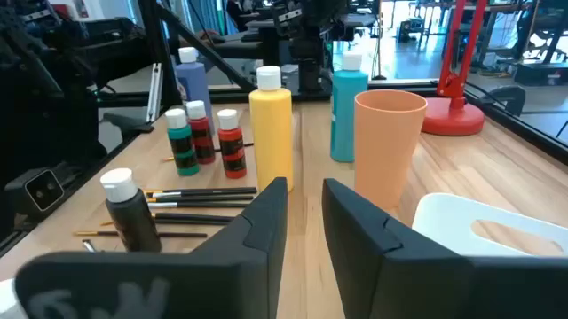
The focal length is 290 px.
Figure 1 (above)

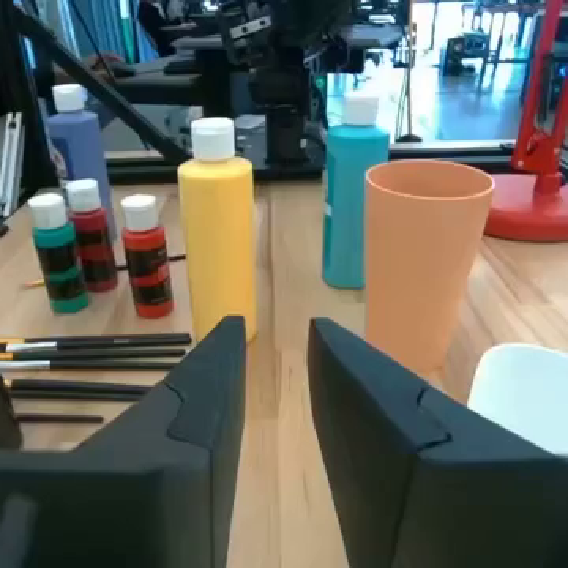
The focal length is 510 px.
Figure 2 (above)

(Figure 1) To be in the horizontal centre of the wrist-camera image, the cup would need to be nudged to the left.
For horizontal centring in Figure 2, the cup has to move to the left.
